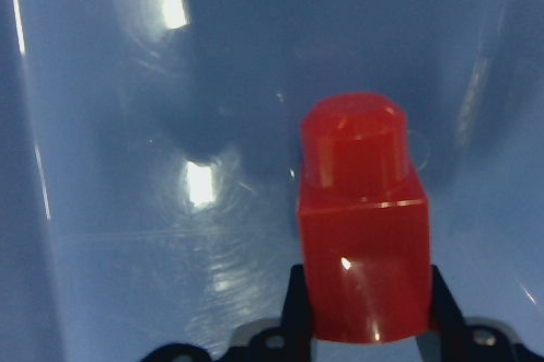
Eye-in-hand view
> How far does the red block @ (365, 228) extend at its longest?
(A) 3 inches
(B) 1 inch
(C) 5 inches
(A)
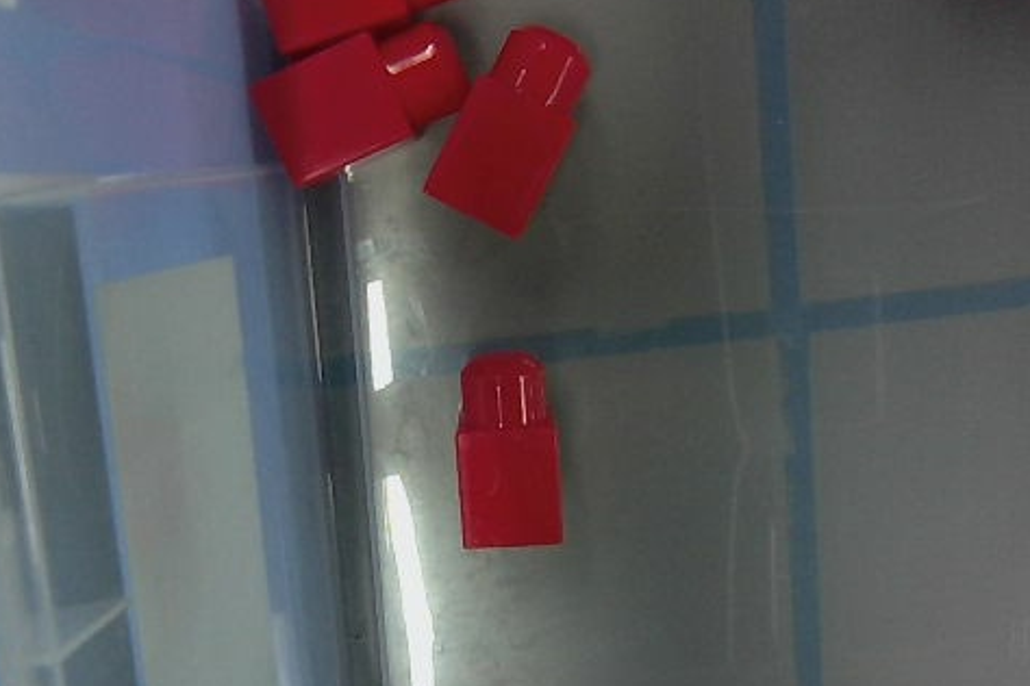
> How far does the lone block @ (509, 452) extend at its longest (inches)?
2 inches
